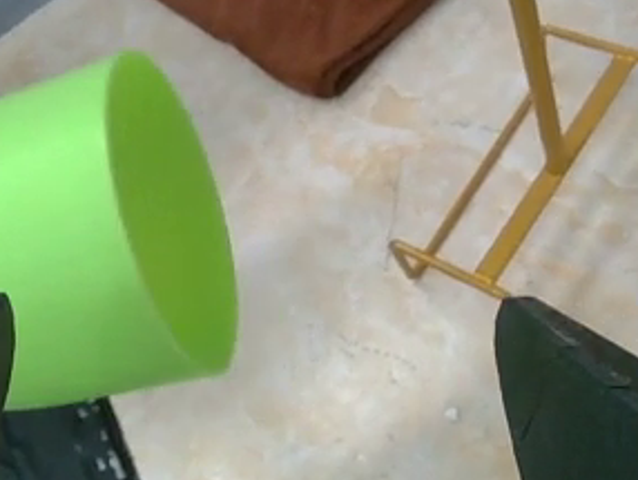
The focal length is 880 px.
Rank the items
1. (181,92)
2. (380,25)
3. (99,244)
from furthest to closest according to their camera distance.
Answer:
(181,92) > (380,25) > (99,244)

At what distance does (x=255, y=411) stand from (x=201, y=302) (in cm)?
26.6

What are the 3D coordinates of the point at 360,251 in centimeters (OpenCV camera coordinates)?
(2.3, 0.6, 51.1)

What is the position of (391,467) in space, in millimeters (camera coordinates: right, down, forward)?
(36, 113, 445)

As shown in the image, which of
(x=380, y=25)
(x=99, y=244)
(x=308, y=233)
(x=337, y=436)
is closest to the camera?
(x=99, y=244)

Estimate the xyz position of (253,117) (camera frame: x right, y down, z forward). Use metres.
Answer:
(-0.045, -0.084, 0.591)

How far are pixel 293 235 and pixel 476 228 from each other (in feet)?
0.364

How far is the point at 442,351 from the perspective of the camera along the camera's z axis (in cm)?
46.4

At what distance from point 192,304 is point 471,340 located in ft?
0.863

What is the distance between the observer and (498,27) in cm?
55.3

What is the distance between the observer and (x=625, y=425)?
9.8 centimetres

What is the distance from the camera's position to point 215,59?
0.632 meters

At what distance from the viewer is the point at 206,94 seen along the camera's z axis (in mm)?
618

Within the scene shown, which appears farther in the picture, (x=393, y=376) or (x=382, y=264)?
(x=382, y=264)

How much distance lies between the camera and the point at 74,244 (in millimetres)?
180

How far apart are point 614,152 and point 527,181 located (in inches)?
1.92

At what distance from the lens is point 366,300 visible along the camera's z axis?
0.494 m

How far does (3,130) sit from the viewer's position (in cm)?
19.5

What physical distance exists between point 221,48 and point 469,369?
313 mm

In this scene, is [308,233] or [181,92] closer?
[308,233]

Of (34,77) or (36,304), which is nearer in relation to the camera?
(36,304)

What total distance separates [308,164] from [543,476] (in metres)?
0.438

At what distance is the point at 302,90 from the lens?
0.576 m
